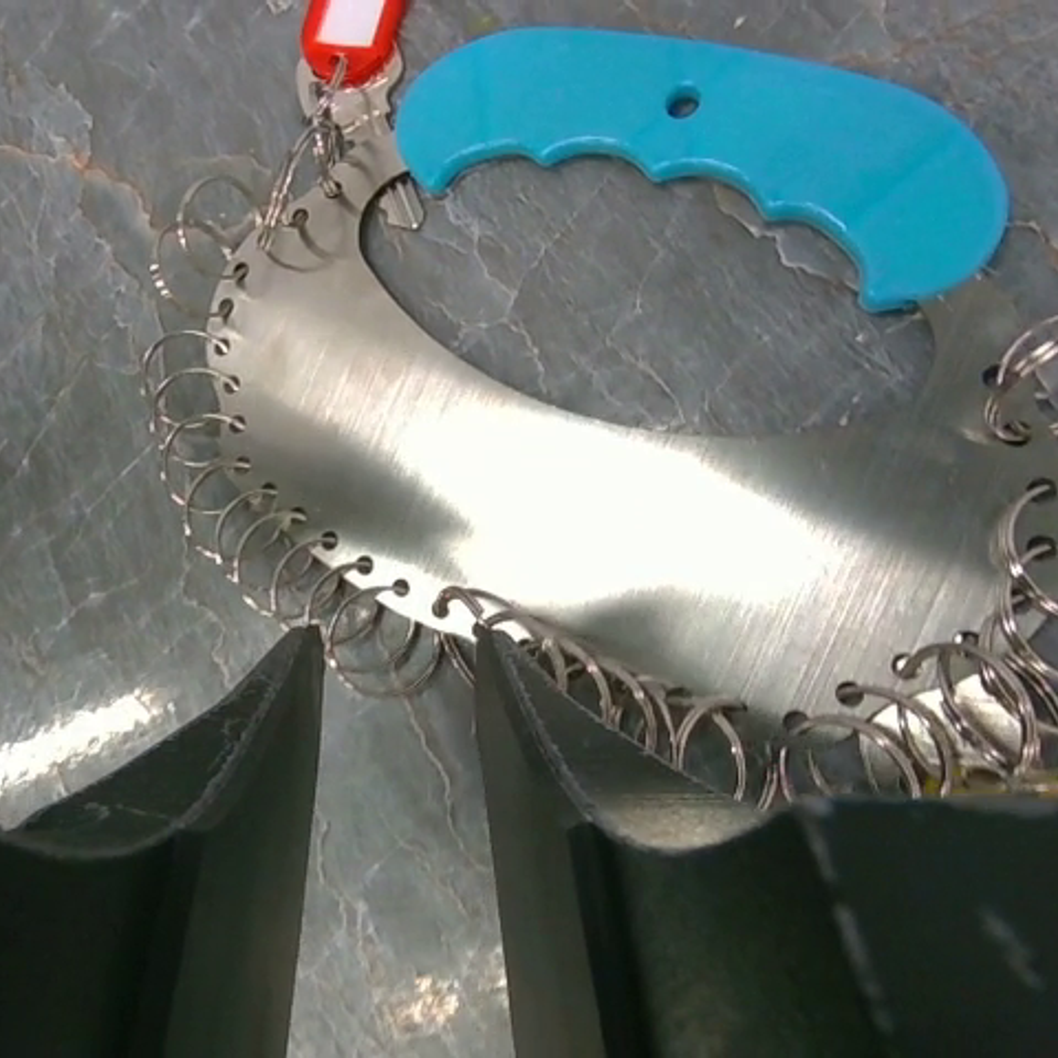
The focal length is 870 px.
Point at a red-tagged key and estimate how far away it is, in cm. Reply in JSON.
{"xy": [349, 34], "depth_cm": 19.2}
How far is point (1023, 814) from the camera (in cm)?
3.4
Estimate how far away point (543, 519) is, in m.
0.169
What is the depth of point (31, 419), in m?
0.224
